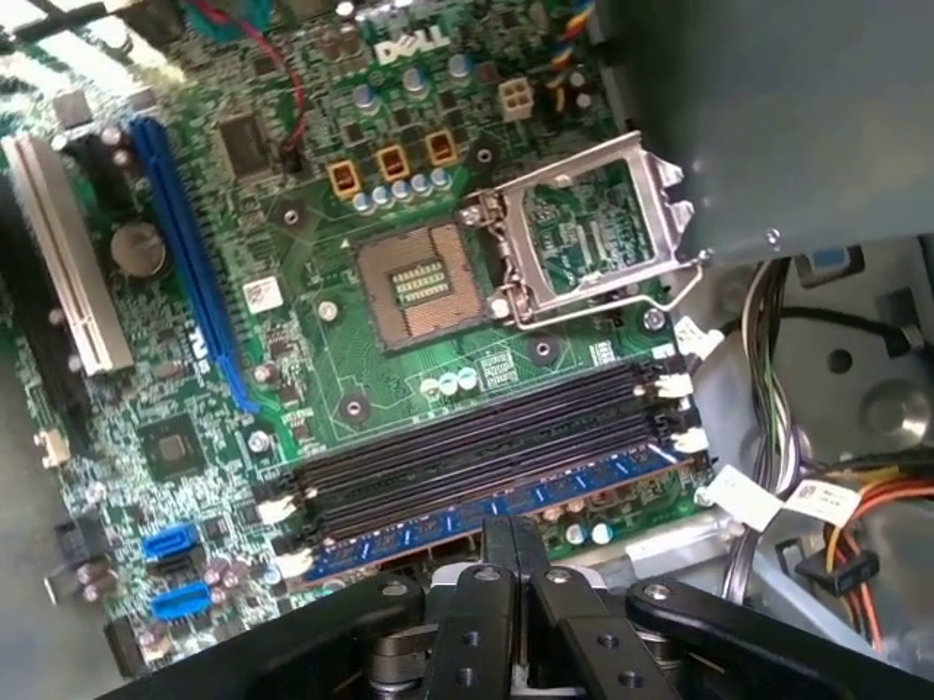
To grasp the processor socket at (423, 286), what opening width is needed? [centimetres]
About 4.0 cm

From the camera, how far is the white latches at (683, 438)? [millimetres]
About 206 mm

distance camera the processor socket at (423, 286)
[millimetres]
About 217 mm

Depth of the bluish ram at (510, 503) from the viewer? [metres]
About 0.198 m

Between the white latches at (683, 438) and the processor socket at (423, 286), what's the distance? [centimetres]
About 10.9 cm

